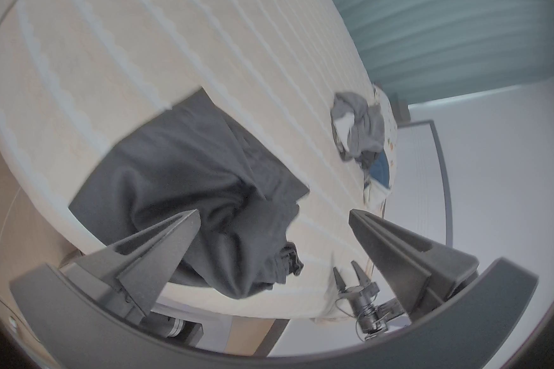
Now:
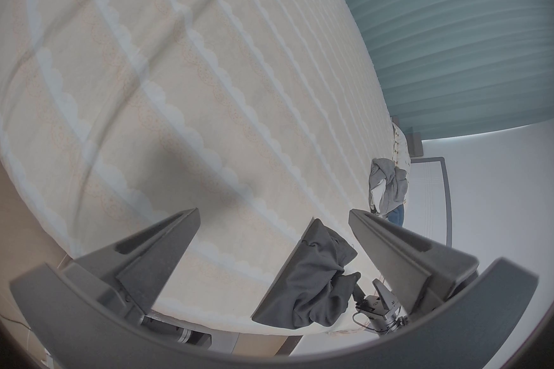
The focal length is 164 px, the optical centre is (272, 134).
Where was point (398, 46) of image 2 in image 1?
[371, 5]
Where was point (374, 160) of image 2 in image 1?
[338, 94]
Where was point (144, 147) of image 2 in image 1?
out of view
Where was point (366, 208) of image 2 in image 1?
[329, 144]
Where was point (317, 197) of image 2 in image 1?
[207, 69]
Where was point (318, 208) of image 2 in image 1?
[209, 83]
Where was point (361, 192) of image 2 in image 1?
[315, 116]
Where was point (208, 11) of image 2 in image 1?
out of view
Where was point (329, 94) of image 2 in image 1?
out of view
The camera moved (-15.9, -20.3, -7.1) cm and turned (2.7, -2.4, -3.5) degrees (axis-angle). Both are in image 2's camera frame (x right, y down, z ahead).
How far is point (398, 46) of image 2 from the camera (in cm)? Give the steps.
In image 1: (371, 5)
Lens distortion: too large to triangulate
Estimated depth ≈ 106.0 cm
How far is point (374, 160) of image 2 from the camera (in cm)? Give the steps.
In image 1: (338, 94)
Lens distortion: too large to triangulate
Estimated depth ≈ 58.4 cm
